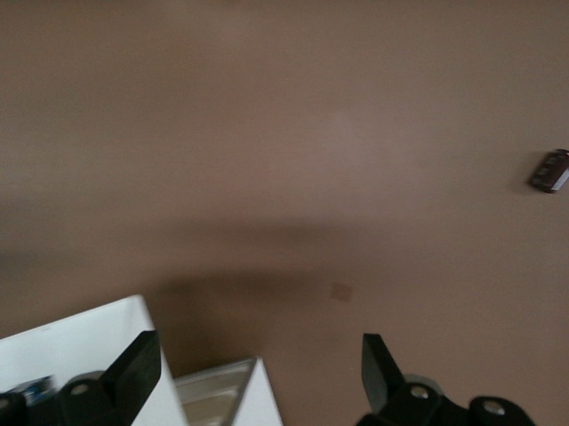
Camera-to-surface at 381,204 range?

476 mm.

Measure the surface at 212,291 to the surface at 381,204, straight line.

277 mm.

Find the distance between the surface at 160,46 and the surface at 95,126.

152 mm.

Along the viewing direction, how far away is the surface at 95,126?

508 mm.

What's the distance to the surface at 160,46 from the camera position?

488 mm.

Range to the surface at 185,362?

526 mm.

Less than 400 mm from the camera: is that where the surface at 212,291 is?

Nope.

